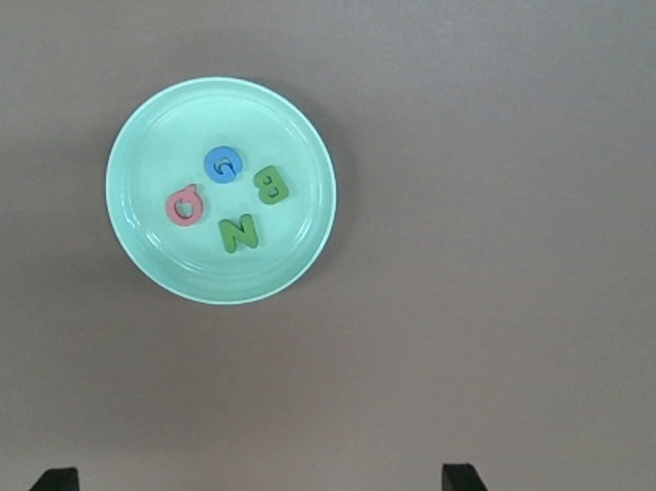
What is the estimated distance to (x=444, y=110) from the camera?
528 mm

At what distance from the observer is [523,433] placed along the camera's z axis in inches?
24.24

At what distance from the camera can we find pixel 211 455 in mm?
620

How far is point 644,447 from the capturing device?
62.2cm

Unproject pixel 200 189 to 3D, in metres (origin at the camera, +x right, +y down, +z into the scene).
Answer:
(-0.113, -0.050, 0.540)

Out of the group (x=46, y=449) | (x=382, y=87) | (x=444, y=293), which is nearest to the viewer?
(x=382, y=87)

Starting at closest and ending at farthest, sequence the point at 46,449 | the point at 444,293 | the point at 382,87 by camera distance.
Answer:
the point at 382,87 → the point at 444,293 → the point at 46,449

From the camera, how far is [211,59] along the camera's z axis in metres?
0.514

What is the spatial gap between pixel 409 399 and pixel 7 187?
42.8 cm

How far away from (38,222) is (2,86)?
0.123 m

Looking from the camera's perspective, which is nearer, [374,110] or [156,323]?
[374,110]

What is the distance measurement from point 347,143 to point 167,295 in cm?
21.9

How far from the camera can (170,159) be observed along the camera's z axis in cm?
53.3

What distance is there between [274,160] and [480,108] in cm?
18.1

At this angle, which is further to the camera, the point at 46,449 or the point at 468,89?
the point at 46,449

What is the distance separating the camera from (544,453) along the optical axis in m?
0.622

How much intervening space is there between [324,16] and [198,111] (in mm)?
131

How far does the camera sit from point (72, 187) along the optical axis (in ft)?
1.779

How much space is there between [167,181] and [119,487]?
1.093ft

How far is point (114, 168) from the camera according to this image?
1.688ft

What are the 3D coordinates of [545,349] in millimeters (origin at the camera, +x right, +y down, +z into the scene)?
(207, 99, 590)

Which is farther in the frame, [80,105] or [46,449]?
[46,449]

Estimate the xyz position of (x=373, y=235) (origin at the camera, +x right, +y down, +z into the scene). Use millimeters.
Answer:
(40, -9, 558)
